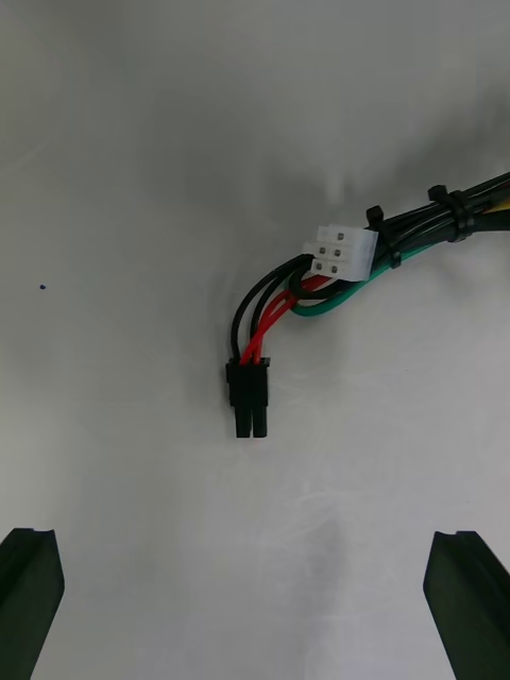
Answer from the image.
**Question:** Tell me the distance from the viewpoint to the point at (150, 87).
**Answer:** 12.7cm

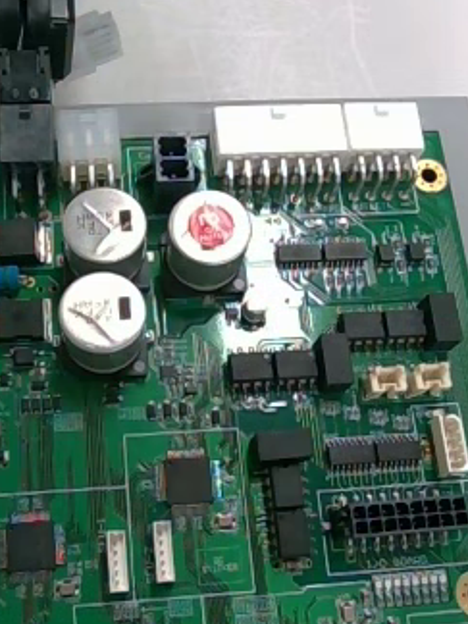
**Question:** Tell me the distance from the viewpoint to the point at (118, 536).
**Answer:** 14.8cm

